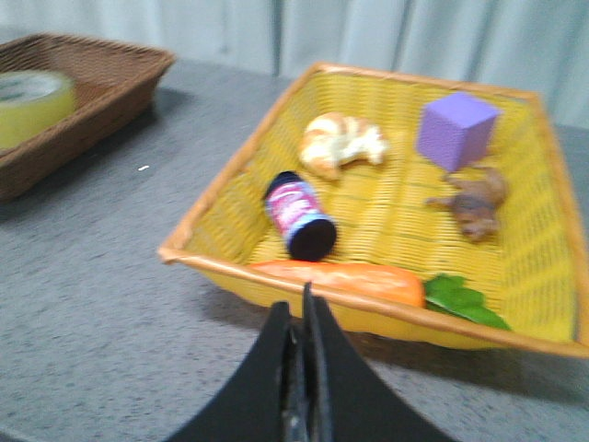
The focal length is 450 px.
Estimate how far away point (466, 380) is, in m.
0.317
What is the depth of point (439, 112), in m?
0.499
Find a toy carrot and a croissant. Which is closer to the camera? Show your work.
Toy carrot: at (340, 279), depth: about 33.5 cm
Croissant: at (342, 142), depth: about 49.9 cm
Comparison: 33.5 < 49.9
Answer: toy carrot
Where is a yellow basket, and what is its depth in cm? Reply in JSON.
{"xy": [231, 267], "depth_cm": 29.4}
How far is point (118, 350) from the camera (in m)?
0.323
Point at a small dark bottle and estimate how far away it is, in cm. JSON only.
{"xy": [299, 216], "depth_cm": 37.1}
